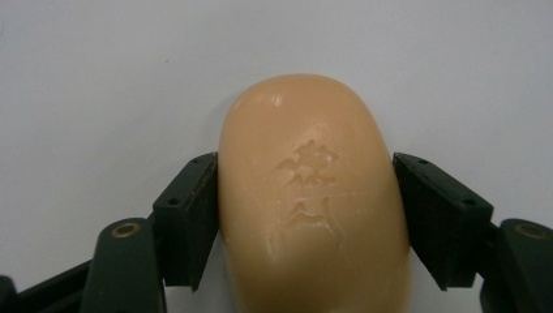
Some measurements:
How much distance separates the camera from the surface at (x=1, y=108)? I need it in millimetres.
I'd estimate 120 mm.
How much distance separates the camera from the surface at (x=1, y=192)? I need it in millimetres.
I'd estimate 109 mm.
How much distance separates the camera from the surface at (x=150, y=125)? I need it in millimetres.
I'd estimate 117 mm.
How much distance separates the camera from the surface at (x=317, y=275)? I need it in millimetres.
I'd estimate 70 mm.
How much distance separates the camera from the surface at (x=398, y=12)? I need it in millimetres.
I'd estimate 134 mm.
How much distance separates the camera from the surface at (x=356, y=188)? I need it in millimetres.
I'd estimate 77 mm.
